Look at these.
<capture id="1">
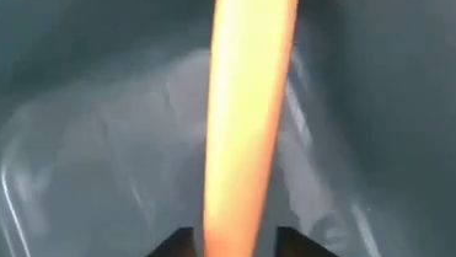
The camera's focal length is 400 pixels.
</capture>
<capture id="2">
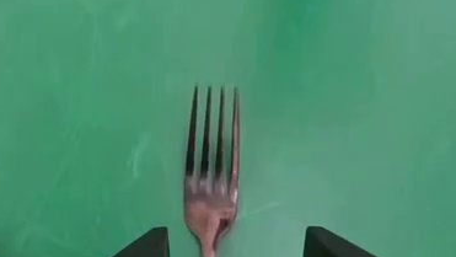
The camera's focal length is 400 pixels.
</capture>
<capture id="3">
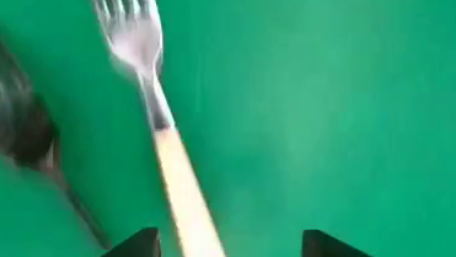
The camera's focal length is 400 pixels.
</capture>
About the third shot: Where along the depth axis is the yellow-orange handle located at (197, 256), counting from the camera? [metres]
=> 0.177 meters
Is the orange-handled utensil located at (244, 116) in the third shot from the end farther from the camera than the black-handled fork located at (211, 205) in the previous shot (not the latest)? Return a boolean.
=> false
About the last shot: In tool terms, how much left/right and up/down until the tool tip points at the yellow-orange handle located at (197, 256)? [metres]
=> 0.009 meters to the left, 0.039 meters down
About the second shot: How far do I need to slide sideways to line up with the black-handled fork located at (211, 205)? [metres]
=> 0.003 meters to the left
